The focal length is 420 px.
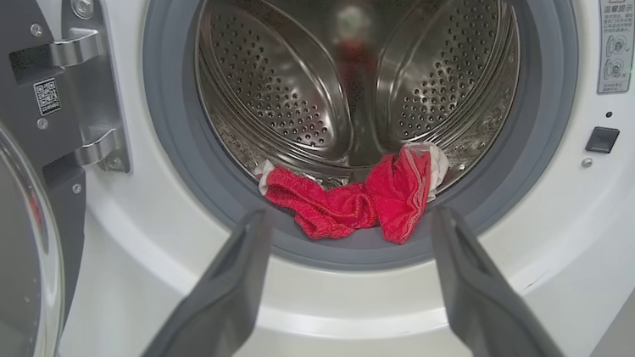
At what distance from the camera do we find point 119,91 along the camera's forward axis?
1.024ft

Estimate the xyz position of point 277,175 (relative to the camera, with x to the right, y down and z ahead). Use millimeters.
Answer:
(-40, -2, 432)

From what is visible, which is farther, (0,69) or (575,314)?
(575,314)

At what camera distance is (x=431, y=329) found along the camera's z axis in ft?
1.359

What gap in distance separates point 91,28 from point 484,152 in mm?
343

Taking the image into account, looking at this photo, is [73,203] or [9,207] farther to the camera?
[73,203]

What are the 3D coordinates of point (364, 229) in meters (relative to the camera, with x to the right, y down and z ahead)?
(0.049, 0.053, 0.427)

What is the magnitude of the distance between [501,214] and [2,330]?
0.356m

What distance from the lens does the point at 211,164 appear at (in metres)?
0.362

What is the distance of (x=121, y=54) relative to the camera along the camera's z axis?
29.9 centimetres

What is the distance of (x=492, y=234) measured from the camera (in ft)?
1.225

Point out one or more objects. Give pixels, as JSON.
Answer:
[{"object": "shiny perforated steel drum", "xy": [283, 77]}]

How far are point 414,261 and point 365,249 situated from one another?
0.048 metres

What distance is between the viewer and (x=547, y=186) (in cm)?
34.1

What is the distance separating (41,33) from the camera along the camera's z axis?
0.247 metres

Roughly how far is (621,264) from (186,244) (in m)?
0.403

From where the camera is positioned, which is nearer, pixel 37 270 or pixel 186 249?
pixel 37 270

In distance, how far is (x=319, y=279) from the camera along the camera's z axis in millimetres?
413
